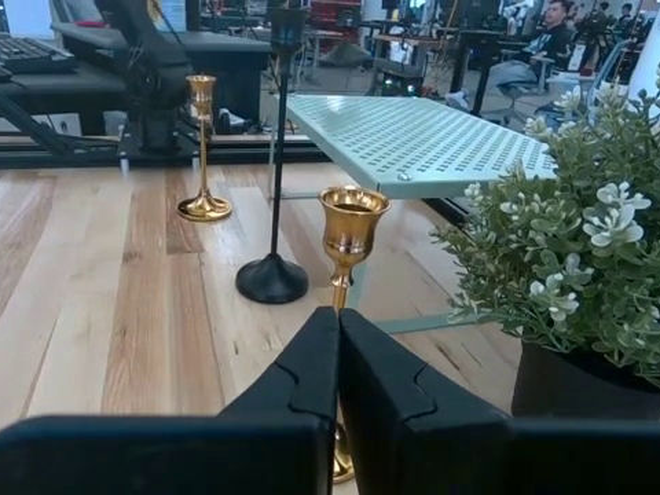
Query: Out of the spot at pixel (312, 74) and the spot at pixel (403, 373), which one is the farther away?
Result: spot at pixel (312, 74)
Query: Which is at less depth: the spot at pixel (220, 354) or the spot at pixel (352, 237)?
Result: spot at pixel (352, 237)
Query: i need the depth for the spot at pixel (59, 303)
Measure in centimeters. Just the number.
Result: 35.9
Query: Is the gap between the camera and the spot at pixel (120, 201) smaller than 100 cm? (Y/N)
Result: Y
